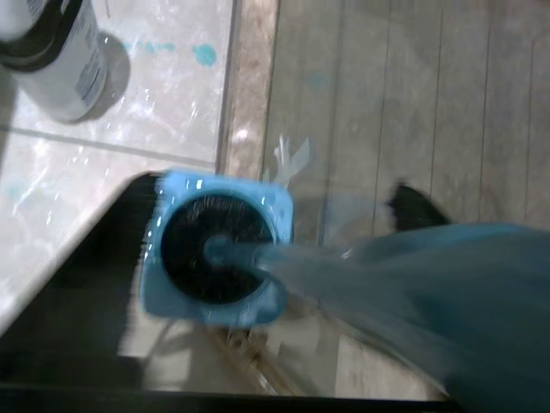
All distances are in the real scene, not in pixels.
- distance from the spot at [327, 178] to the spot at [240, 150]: 10.8 centimeters
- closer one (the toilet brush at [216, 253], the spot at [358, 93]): the toilet brush at [216, 253]
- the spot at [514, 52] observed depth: 54.3 centimeters
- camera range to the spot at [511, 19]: 54.7 centimeters
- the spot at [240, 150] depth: 36.8 centimeters
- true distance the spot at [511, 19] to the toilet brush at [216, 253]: 56.8 centimeters
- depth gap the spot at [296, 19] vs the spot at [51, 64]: 15.8 centimeters
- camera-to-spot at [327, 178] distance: 41.8 centimeters
